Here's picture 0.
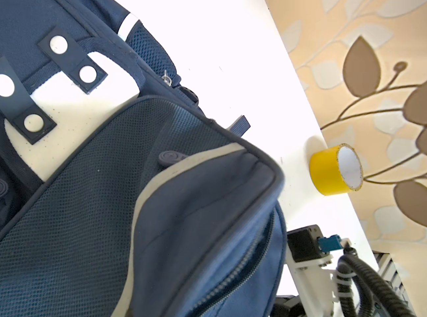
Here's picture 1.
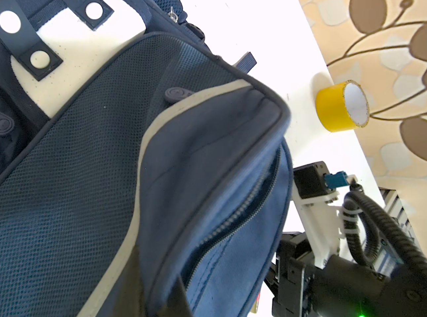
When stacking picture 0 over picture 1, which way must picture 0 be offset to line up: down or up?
Up

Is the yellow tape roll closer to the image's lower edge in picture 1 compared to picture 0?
No

